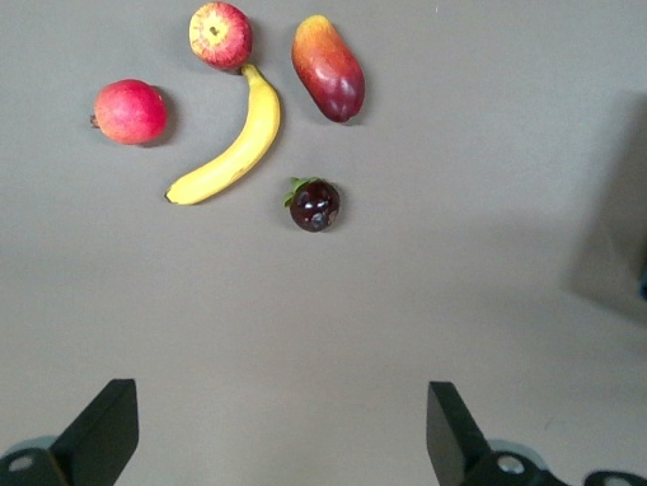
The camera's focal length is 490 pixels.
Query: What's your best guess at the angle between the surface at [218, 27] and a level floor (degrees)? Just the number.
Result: 4
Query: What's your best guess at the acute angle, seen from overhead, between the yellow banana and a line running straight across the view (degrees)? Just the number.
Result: 58
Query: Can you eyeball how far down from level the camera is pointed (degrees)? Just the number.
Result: 80
